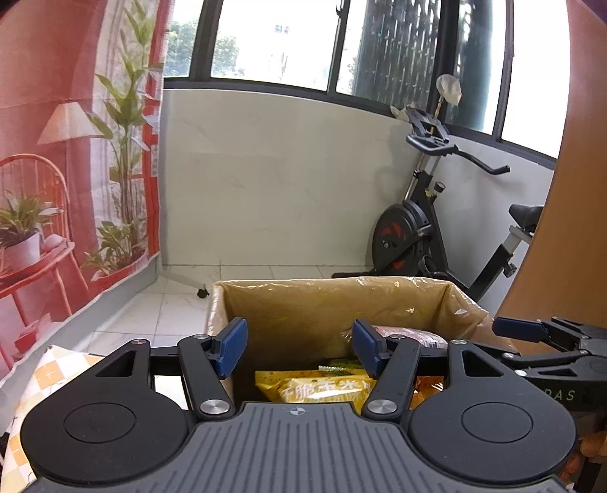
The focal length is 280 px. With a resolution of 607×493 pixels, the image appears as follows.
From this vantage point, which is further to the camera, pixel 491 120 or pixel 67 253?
pixel 491 120

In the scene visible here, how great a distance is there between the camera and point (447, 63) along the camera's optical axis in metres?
1.37

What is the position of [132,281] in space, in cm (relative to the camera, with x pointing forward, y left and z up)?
(115.4, 77.9, -12.2)

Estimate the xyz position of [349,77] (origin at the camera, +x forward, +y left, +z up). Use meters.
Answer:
(1.412, -0.290, 1.044)

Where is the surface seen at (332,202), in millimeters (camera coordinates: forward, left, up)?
(1613, -186, 306)

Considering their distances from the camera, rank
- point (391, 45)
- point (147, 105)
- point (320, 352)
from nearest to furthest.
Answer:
point (320, 352), point (147, 105), point (391, 45)

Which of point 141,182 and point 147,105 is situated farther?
point 141,182

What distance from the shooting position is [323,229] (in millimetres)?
1684

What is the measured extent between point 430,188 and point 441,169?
0.994 ft

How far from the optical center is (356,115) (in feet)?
4.58

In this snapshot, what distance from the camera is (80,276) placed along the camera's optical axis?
781 mm

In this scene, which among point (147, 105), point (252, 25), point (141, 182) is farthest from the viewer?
point (252, 25)

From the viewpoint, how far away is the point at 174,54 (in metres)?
1.13

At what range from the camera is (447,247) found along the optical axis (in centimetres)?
142.0

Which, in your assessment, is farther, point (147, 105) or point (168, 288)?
point (168, 288)

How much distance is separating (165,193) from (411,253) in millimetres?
1285

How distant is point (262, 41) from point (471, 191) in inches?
53.75

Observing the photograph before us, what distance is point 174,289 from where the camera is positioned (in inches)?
52.73

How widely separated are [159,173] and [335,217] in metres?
1.02

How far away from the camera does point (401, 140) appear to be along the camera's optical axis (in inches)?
59.49

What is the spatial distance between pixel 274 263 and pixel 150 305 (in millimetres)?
780

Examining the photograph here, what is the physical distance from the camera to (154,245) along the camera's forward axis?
1203mm

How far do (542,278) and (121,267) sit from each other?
1.36 metres
